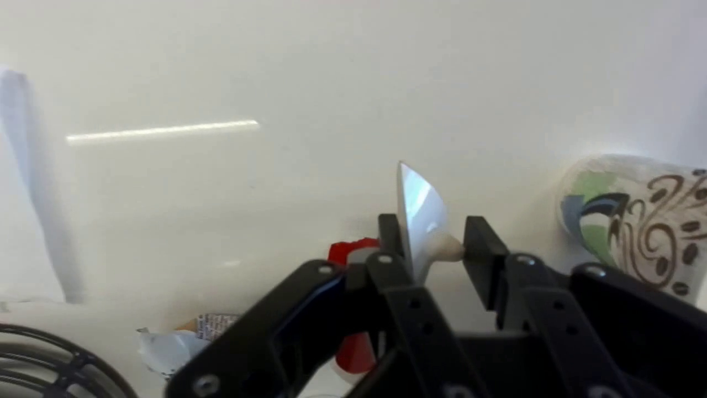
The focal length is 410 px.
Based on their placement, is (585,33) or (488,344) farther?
(585,33)

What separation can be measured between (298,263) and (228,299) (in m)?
0.050

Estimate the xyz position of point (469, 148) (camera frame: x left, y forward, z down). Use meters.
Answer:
(-0.068, 0.244, -0.031)

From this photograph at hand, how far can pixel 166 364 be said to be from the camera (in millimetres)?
221

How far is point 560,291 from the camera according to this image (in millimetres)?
104

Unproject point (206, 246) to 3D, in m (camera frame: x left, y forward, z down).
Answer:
(0.091, 0.244, 0.028)

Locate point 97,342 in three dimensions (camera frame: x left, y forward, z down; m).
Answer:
(0.164, 0.256, 0.090)

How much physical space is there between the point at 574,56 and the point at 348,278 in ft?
0.647

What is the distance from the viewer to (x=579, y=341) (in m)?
0.084

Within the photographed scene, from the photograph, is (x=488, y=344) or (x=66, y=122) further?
(x=66, y=122)

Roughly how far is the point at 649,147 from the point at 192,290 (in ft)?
0.986

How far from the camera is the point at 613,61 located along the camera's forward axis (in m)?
0.235

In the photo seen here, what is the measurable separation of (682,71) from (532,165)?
10.2cm

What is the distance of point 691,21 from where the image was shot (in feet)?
0.761

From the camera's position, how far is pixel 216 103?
219 millimetres

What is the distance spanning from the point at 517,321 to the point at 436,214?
73 millimetres

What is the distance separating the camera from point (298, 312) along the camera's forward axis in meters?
0.101

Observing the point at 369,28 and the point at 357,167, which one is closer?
the point at 369,28

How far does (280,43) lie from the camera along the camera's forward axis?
0.697ft

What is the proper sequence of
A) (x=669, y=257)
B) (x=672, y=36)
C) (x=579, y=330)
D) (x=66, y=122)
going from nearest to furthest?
(x=579, y=330)
(x=669, y=257)
(x=66, y=122)
(x=672, y=36)

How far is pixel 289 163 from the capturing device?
234mm

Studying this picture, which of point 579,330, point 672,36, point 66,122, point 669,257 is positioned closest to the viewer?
point 579,330
